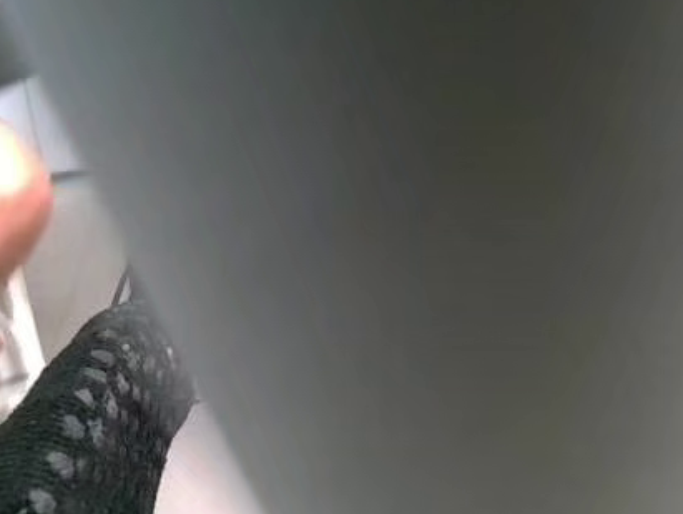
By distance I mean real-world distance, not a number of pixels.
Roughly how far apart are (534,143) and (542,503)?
0.03 m

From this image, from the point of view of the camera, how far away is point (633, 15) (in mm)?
41

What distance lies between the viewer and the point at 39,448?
0.206ft

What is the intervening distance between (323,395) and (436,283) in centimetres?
1.3

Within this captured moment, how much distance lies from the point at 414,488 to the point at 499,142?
0.03 m

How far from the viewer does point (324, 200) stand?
0.05m

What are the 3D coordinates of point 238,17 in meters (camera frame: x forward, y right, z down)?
(0.043, -0.007, -0.015)

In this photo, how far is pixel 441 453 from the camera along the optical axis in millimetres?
52

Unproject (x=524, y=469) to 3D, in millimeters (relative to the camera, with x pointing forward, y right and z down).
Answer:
(51, 14, 16)

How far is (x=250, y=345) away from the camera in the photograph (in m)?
0.05

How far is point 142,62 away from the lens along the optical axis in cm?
4.9

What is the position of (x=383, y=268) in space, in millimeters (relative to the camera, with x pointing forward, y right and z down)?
(47, 3, 1)

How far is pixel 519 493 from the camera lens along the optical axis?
0.171ft

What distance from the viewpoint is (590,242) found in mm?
45

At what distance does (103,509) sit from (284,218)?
1.49 inches

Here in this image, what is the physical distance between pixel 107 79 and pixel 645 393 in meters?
0.06

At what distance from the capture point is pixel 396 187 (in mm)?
44

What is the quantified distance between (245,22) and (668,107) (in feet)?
0.09
